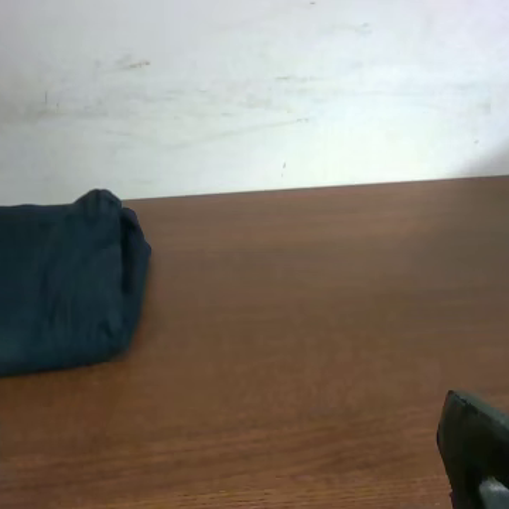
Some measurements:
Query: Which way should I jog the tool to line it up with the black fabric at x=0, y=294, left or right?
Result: Left
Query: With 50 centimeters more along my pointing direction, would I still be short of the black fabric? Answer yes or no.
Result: No
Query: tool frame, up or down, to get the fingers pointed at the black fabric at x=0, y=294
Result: Down
